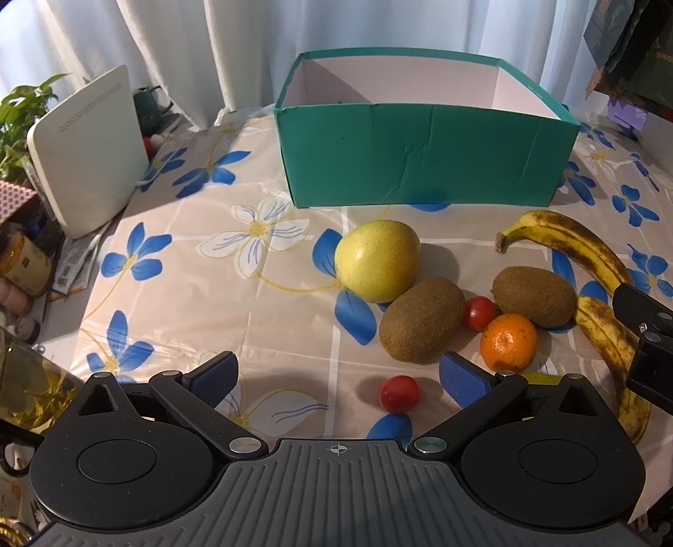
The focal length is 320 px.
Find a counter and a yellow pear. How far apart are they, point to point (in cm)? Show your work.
Counter: at (189, 303), depth ≈ 25.4 cm
Yellow pear: at (377, 261), depth ≈ 20.4 cm
Offset across the image ≈ 15.9 cm
Depth offset = 25.4 − 20.4 = 5.0 cm
Total distance = √(offset across the image² + depth offset²) = √(15.9² + 5.0²) = 16.7 cm
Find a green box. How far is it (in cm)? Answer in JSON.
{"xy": [421, 156], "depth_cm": 25.3}
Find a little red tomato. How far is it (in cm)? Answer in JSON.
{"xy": [398, 394], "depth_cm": 18.3}
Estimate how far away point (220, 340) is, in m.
0.23
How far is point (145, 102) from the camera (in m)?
0.43
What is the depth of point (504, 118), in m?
0.21
